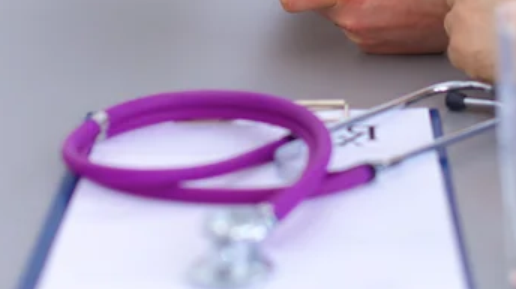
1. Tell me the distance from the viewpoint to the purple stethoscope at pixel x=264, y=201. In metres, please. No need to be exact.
0.90 m.
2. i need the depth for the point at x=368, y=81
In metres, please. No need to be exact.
1.17 m.
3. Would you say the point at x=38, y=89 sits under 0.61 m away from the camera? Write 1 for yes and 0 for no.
0
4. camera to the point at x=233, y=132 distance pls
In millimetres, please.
1017 mm.
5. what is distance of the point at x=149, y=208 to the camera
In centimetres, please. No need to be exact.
91 cm.
